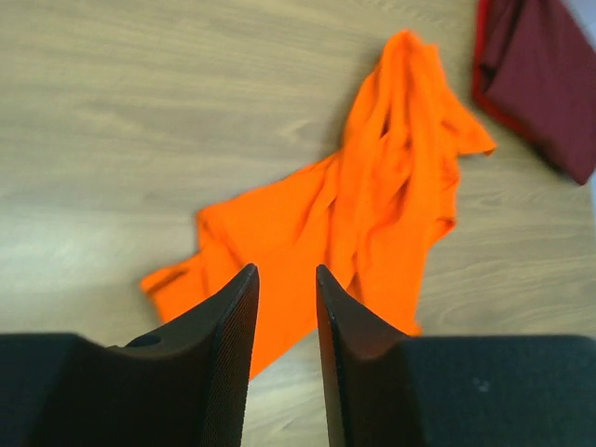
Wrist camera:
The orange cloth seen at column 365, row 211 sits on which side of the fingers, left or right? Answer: right
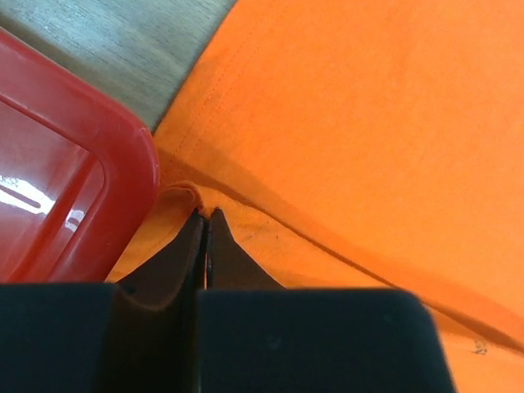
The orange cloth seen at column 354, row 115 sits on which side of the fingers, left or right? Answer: right
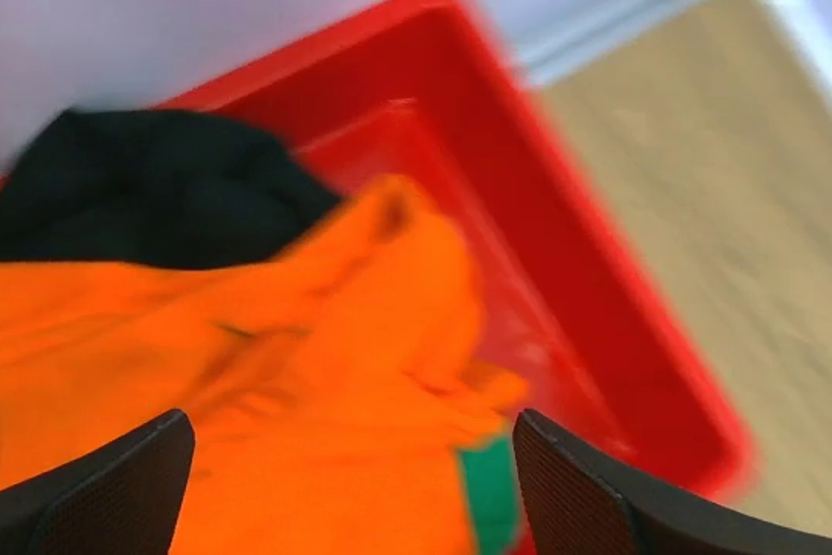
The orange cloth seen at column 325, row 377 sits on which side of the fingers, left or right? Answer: left
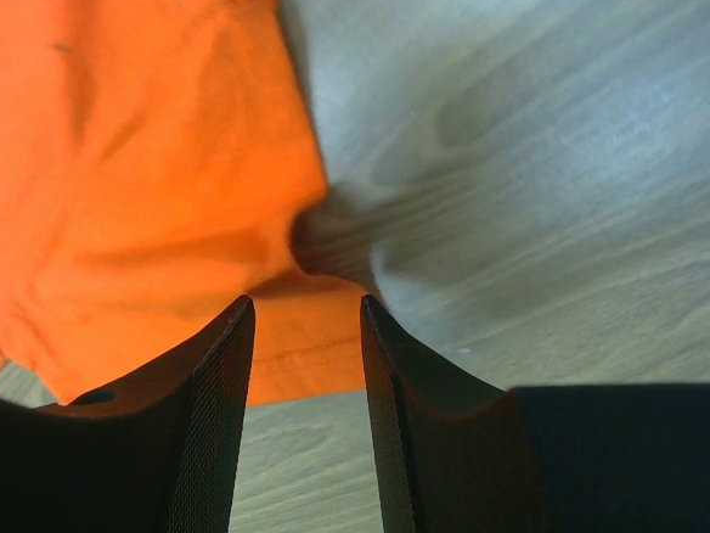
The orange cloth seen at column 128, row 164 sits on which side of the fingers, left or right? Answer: left
